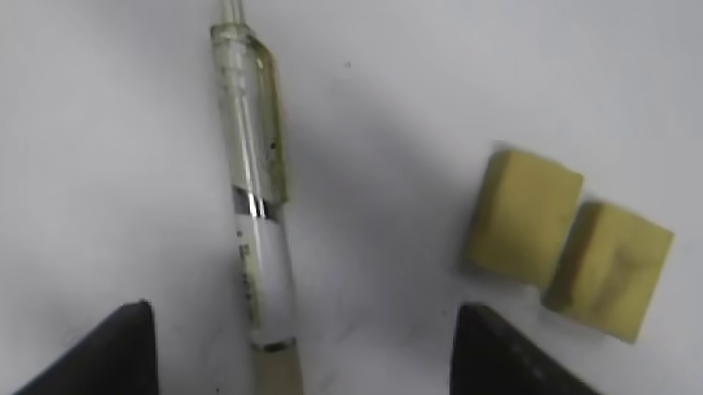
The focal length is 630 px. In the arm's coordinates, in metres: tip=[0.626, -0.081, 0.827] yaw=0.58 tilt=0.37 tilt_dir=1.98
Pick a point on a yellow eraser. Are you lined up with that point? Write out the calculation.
Yellow eraser: at (528, 198)
Where the gripper would land: (289, 313)
Offset right in the picture ≈ 0.064 m
Offset up in the picture ≈ 0.030 m
Picture right, in the arm's axes = (cos(yaw), sin(yaw)) = (cos(0.58), sin(0.58)) = (0.836, 0.548)
Picture up, in the arm's axes = (-sin(yaw), cos(yaw)) = (-0.548, 0.836)
Move = offset right * picture right + offset up * picture up = 0.064 * (0.836, 0.548) + 0.030 * (-0.548, 0.836) = (0.037, 0.060) m
Target = tip + move = (0.626, -0.081) + (0.037, 0.060) = (0.663, -0.021) m
Length of the move = sqrt(0.037^2 + 0.060^2) = 0.070 m
Lined up (within 0.02 m)? 0.070 >= 0.02, so no
